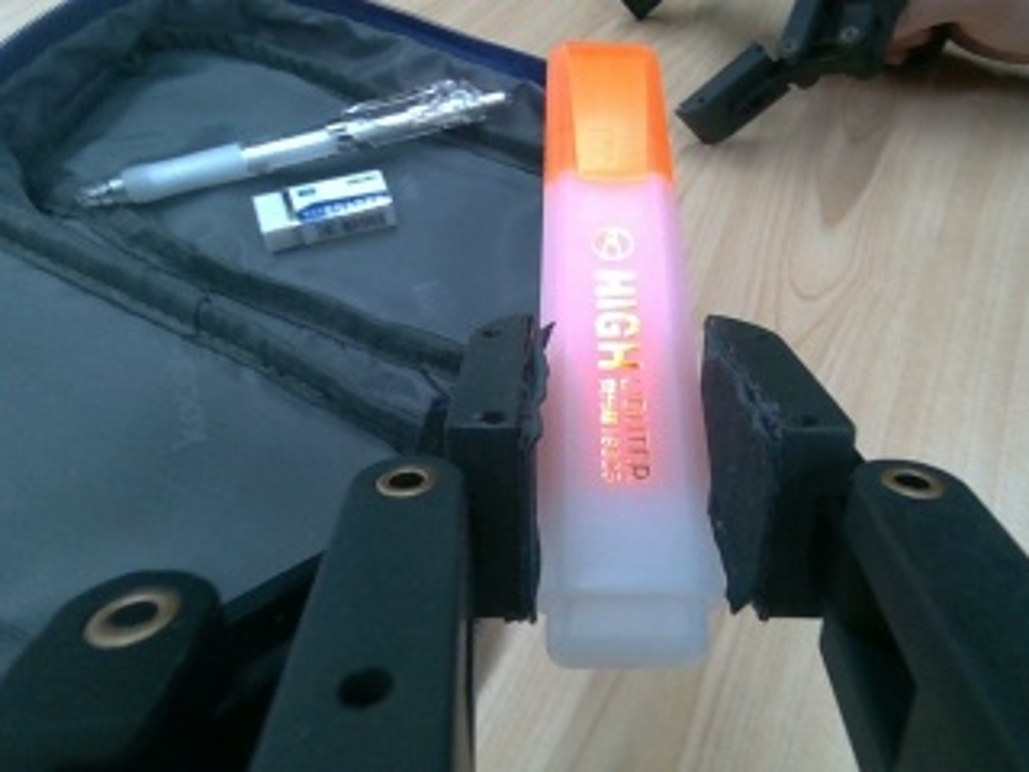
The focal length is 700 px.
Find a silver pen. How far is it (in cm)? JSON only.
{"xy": [384, 120], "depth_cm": 25.2}
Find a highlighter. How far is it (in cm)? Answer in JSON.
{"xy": [628, 587], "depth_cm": 9.4}
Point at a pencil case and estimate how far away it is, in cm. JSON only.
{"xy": [162, 377], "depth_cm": 17.3}
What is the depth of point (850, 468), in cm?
8.0
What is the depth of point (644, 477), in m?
0.101
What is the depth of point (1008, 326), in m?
0.248
